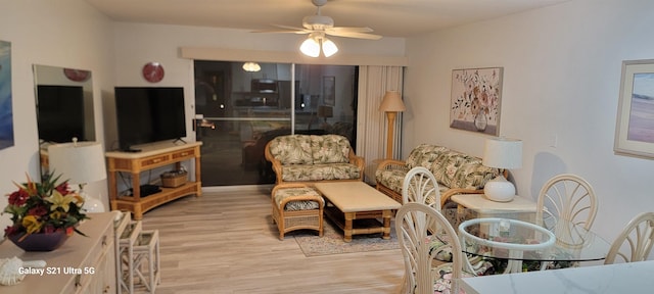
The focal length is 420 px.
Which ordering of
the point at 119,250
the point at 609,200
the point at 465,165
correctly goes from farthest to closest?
1. the point at 465,165
2. the point at 609,200
3. the point at 119,250

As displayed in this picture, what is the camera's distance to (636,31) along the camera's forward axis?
10.1 feet

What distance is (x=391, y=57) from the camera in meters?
6.46

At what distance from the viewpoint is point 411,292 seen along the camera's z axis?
2.34 metres

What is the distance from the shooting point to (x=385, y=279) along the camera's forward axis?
11.0ft

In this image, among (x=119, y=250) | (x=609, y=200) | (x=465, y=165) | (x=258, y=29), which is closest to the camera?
(x=119, y=250)

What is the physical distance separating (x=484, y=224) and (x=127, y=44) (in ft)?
16.7

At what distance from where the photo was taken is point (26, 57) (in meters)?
2.70

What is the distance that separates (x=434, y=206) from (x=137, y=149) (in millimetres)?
3614

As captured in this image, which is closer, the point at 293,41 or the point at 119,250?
the point at 119,250

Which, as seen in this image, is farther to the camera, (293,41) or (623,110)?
(293,41)

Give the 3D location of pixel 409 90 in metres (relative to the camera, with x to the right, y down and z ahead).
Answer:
(1.30, -0.89, 6.55)

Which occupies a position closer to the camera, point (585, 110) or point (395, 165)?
point (585, 110)

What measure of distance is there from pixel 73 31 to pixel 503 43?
4247 mm

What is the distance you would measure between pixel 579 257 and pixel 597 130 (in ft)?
5.29

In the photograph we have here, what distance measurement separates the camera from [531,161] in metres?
4.10

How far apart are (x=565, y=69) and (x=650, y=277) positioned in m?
2.77

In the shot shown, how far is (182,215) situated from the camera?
4980 millimetres

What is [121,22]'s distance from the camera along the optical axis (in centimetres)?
555

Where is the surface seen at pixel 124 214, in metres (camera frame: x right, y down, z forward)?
(-1.46, 0.49, 3.00)

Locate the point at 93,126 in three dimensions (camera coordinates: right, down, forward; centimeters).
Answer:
(-235, -21, 419)

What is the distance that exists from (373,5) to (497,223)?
2373mm

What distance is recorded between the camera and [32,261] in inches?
69.0
